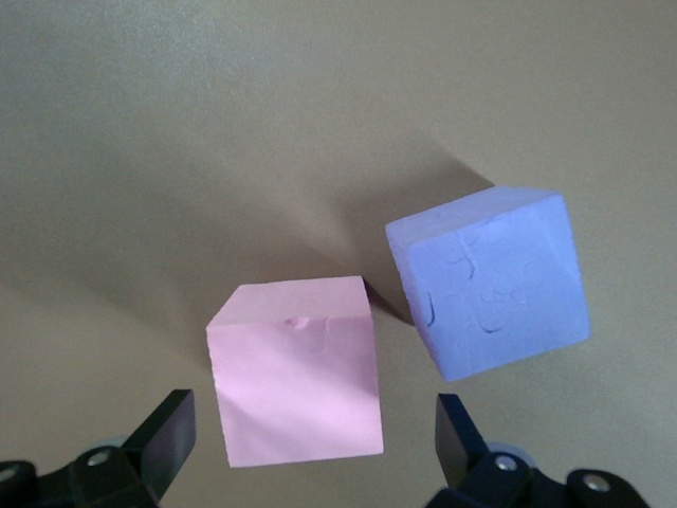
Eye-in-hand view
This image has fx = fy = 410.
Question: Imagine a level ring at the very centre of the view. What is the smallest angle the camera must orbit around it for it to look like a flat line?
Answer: 79 degrees

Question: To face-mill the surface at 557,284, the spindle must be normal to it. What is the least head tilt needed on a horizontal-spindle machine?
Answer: 88 degrees

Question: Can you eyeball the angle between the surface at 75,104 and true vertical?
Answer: 90 degrees

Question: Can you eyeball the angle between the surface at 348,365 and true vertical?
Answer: 88 degrees

